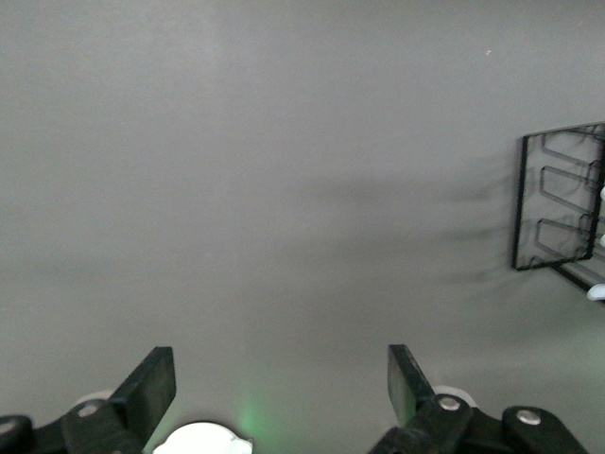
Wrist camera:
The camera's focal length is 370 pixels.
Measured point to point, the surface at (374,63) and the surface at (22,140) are 49.8 centimetres apart.
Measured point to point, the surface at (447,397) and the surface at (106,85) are 54.6 centimetres apart.
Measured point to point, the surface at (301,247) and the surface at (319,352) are 20.8 centimetres apart.
